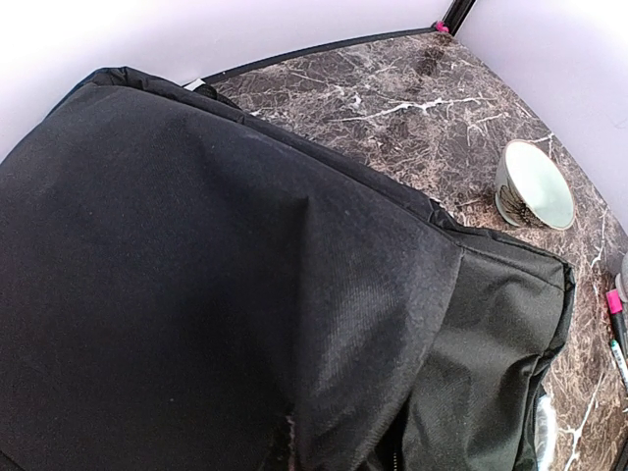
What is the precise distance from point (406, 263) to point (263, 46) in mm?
376

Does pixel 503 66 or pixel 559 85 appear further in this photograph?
pixel 503 66

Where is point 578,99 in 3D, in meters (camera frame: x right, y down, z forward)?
(0.516, -0.259, 0.453)

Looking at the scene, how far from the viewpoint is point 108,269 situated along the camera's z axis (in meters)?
0.148

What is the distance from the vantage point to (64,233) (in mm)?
149

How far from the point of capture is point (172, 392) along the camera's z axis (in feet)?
0.428

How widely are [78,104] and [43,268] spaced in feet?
0.400

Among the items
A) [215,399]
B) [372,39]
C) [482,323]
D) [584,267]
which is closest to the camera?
[215,399]

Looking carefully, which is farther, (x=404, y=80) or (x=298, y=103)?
(x=404, y=80)

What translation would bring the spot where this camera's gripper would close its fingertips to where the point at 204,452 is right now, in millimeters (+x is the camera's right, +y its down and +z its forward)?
(-46, 38, 26)

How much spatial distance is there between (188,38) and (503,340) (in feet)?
1.323

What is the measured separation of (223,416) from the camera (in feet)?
0.415

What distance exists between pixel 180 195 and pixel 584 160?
0.700 m

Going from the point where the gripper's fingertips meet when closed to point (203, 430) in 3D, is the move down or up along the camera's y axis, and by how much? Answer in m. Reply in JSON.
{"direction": "down", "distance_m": 0.029}

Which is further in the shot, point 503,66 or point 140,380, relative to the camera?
point 503,66

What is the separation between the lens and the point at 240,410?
0.127 meters

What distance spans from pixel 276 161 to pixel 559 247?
1.359ft

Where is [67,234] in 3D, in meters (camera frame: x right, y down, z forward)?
(-0.128, -0.001, 0.150)

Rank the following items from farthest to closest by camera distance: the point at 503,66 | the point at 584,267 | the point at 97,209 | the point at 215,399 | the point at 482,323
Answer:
the point at 503,66 → the point at 584,267 → the point at 482,323 → the point at 97,209 → the point at 215,399

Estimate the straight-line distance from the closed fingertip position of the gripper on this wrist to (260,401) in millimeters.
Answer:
44

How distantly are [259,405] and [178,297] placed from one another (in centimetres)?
6.2

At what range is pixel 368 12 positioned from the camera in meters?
0.447

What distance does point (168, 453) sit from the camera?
11.8cm

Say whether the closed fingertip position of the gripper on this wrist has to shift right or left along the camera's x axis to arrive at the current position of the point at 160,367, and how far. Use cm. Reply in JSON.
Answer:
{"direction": "left", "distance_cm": 6.8}

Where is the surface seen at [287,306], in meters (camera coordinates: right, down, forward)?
(-0.008, 0.030, 0.142)

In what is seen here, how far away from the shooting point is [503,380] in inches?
7.13

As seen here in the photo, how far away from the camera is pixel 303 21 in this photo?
0.392 meters
